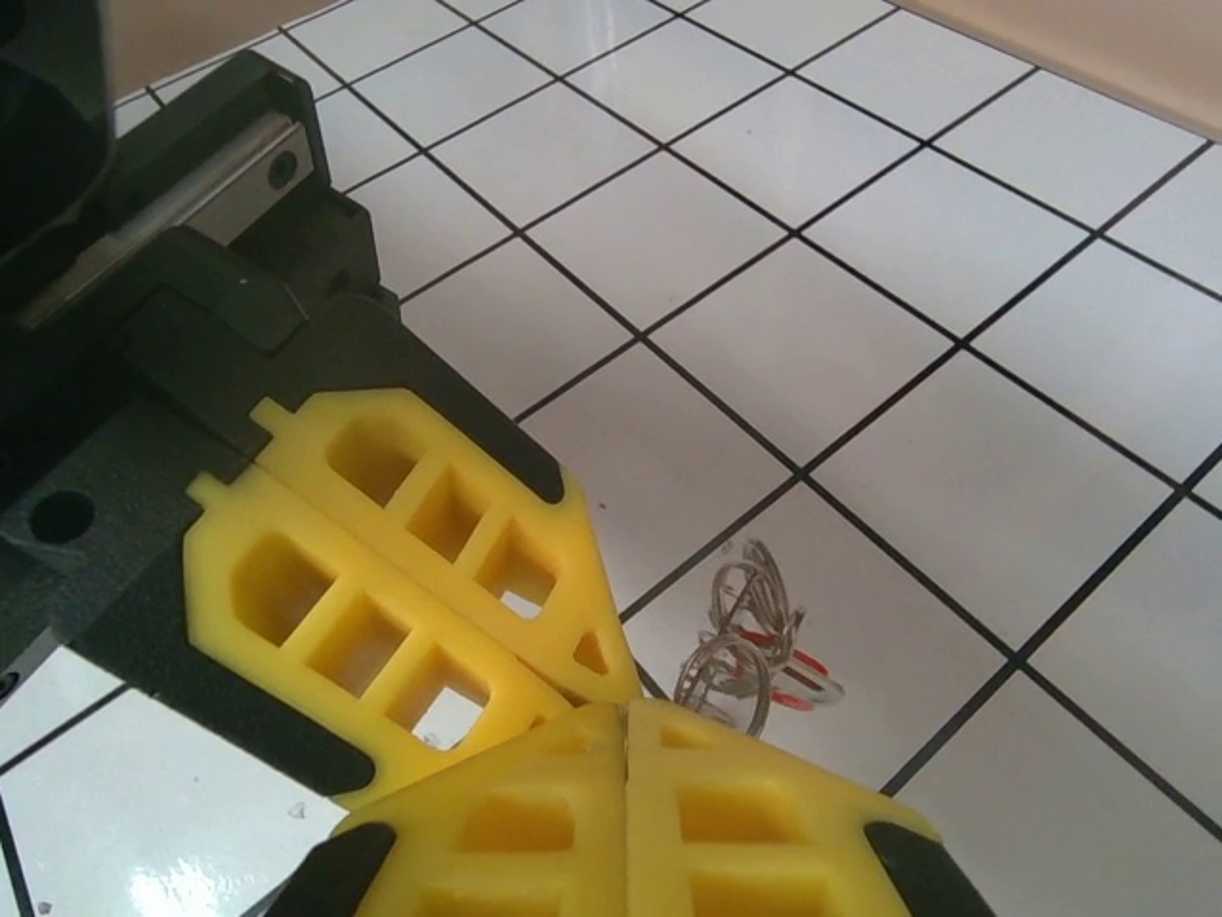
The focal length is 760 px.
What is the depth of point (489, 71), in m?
0.479
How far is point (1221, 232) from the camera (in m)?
0.348
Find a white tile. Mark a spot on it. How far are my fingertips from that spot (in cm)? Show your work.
Where the fingertips would meet: pixel (627, 744), depth: about 9.3 cm
White tile: pixel (990, 491), depth: about 28.8 cm
Forward = object depth - fingertip depth = 28.8 - 9.3 = 19.5 cm
Right of the fingertips: about 14.4 cm
Down from the fingertips: about -2.5 cm
Distance = sqrt(forward^2 + right^2 + down^2) = sqrt(19.5^2 + 14.4^2 + (-2.5)^2) = 24.4 cm
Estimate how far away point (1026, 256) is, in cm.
35.1
